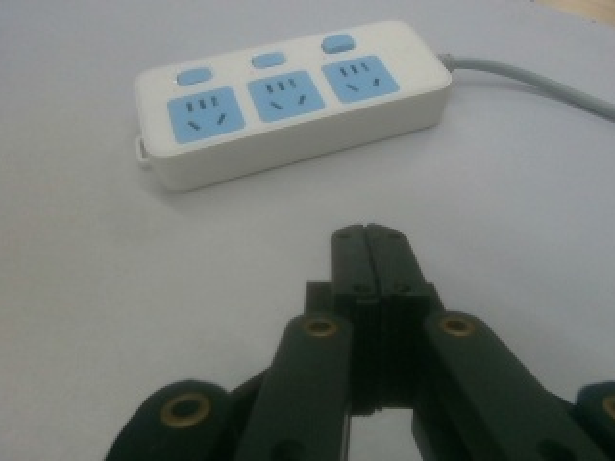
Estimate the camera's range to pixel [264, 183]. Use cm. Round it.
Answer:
23
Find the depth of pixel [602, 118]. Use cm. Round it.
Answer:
25
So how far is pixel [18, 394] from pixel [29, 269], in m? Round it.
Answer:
0.06
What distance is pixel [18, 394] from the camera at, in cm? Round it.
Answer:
17
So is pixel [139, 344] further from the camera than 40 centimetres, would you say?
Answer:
nope
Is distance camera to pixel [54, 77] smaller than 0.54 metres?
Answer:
yep
